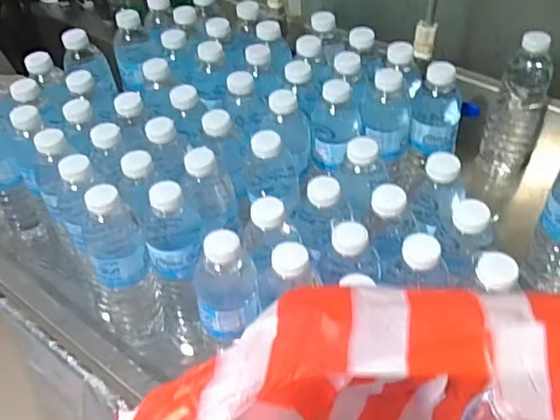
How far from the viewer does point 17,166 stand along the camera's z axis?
0.660 meters

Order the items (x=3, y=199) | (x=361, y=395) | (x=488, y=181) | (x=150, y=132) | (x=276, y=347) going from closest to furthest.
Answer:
(x=276, y=347)
(x=361, y=395)
(x=150, y=132)
(x=3, y=199)
(x=488, y=181)

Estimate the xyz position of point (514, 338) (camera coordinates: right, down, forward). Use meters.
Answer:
(0.102, 0.056, 0.238)

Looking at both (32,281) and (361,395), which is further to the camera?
(32,281)

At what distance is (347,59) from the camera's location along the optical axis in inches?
26.29

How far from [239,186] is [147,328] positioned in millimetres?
200

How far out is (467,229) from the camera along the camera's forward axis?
1.585 ft

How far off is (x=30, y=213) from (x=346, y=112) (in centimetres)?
43.6

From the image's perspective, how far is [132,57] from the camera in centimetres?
81.2

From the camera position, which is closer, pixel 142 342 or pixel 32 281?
pixel 142 342

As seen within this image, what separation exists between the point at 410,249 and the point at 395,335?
234mm

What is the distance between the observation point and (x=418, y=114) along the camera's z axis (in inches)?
26.19

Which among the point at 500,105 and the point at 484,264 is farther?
the point at 500,105

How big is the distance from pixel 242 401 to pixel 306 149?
461 millimetres

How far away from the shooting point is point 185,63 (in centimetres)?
72.9

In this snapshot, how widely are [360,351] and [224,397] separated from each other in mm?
60

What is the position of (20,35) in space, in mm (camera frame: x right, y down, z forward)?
(-596, -401, 1267)

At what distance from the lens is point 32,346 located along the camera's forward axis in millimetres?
1030

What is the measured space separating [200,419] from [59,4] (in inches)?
49.85

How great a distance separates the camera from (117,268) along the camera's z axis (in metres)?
0.556

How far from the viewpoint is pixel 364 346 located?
23.5 cm

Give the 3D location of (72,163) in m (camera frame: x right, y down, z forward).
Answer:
(-0.210, -0.047, 0.556)

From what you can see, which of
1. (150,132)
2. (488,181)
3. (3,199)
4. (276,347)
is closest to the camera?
(276,347)
